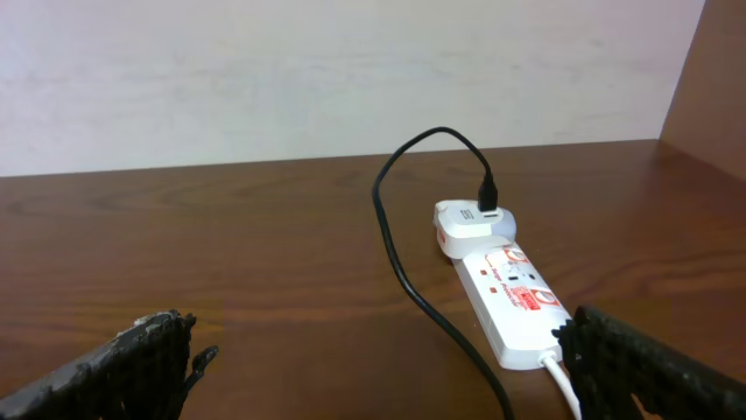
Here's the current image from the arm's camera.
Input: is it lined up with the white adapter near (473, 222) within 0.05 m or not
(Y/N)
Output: N.
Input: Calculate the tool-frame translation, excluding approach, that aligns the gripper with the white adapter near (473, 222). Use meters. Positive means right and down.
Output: (0.095, 0.086)
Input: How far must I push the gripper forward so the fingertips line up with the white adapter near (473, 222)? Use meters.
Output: 0.242
